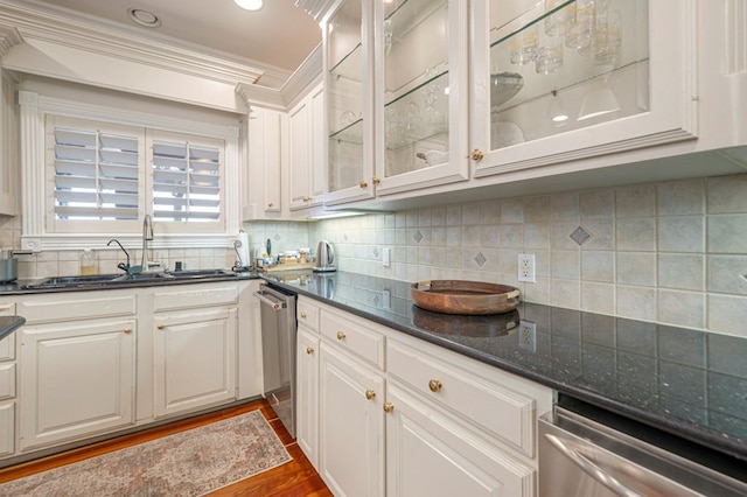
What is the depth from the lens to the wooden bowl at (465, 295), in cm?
110.9
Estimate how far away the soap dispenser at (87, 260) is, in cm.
226.4
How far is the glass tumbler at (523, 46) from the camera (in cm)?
102.1
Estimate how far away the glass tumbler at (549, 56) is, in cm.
100.0
